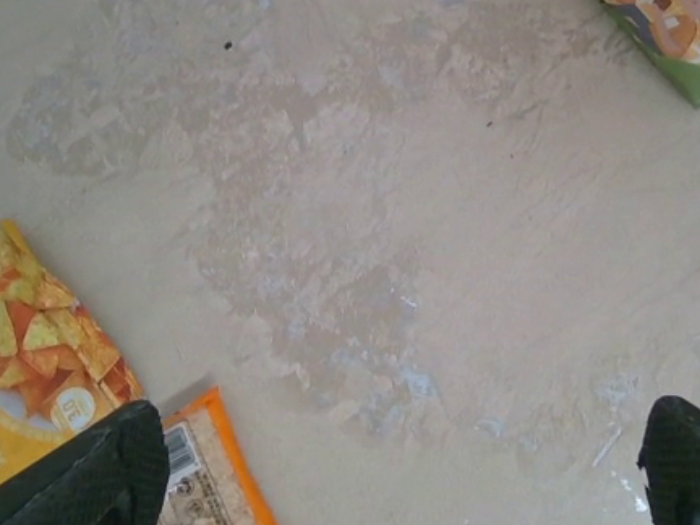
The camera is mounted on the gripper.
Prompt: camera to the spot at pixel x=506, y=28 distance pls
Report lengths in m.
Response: 0.397 m.

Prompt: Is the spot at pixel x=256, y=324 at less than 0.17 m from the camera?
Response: No.

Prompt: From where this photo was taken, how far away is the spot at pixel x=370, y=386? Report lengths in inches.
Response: 13.6 in.

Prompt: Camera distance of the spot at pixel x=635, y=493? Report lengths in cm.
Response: 33.3 cm.

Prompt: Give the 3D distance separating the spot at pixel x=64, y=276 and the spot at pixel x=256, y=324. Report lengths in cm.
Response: 11.0 cm.

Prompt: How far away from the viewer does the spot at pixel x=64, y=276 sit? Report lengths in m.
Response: 0.359 m.

